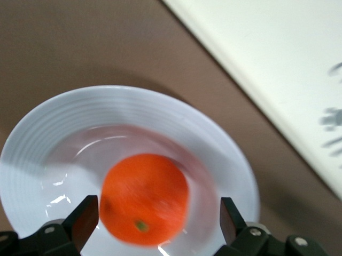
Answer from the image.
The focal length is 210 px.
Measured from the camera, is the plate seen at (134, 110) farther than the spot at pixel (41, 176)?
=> no
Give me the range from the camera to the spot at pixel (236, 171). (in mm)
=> Close to 159 mm.
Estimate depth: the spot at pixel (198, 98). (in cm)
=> Somewhere near 16.4 cm.
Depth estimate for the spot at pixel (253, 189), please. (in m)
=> Around 0.159 m.
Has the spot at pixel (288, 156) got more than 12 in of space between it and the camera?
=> no
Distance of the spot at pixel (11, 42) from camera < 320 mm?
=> yes
